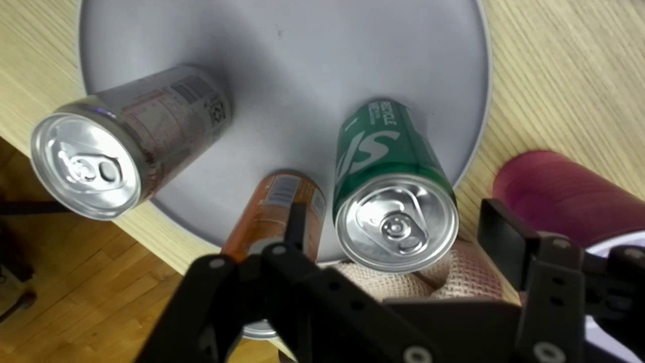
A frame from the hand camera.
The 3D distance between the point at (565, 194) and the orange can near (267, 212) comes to 6.4in.
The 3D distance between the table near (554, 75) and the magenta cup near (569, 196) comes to 3.4in.
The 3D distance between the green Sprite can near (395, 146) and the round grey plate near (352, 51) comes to 3.5in.
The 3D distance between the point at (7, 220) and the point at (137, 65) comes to 58.6in.
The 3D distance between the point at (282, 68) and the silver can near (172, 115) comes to 3.2in.
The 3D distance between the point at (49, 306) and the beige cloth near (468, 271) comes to 72.1in.
